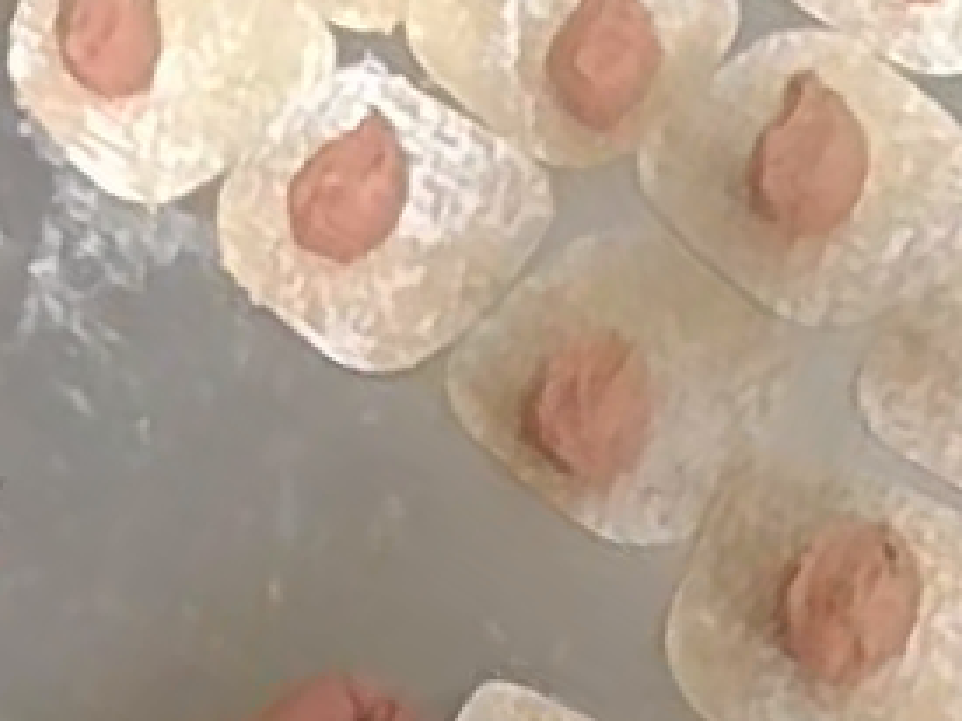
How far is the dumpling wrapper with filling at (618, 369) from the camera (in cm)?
52.7
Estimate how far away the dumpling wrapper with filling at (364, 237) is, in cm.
53.1
